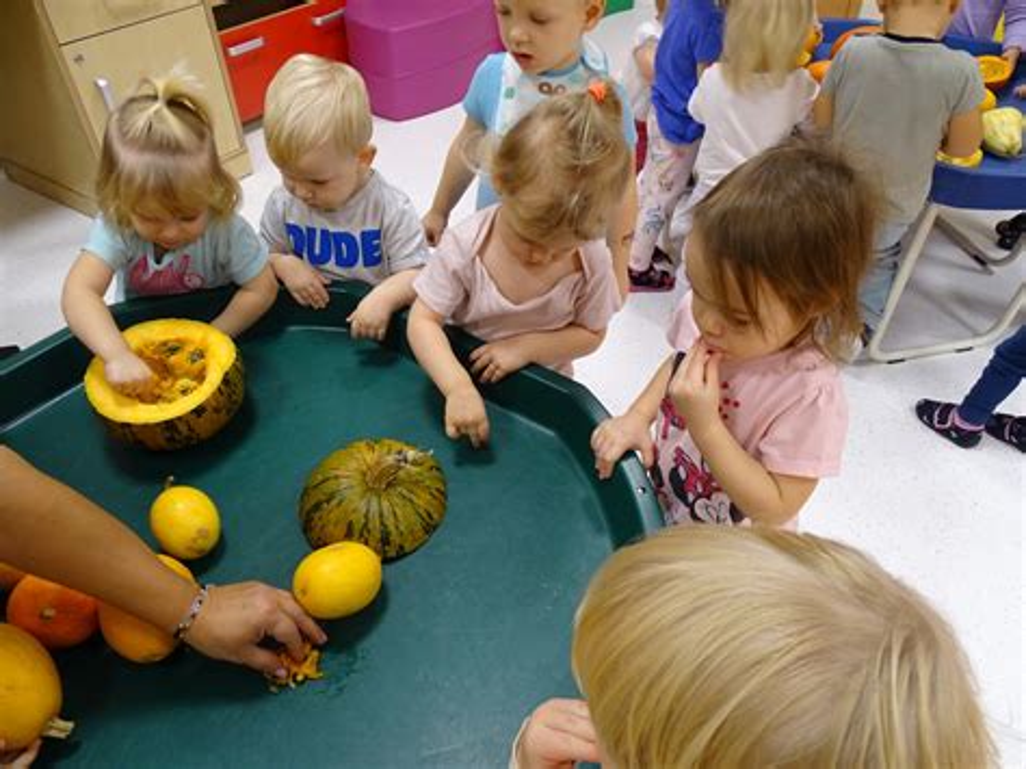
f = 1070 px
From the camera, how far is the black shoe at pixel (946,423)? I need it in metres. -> roughly 2.18 meters
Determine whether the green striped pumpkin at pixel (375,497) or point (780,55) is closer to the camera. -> the green striped pumpkin at pixel (375,497)
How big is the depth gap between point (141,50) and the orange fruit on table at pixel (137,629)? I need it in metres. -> roughly 1.56 meters
